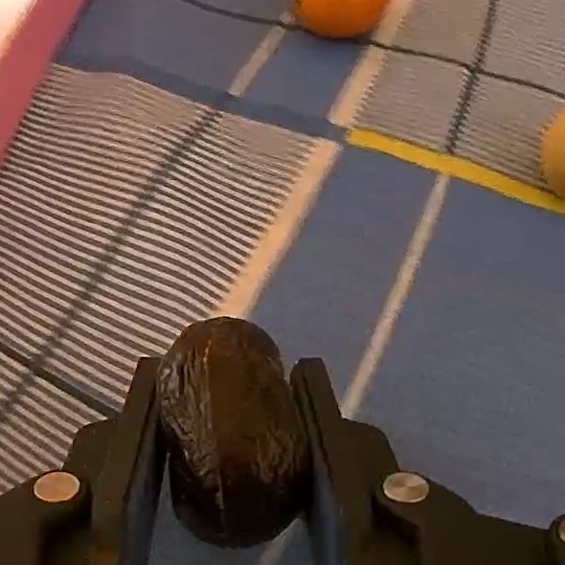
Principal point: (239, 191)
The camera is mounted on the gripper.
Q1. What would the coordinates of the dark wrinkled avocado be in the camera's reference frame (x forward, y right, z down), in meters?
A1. (0.090, 0.002, 0.039)

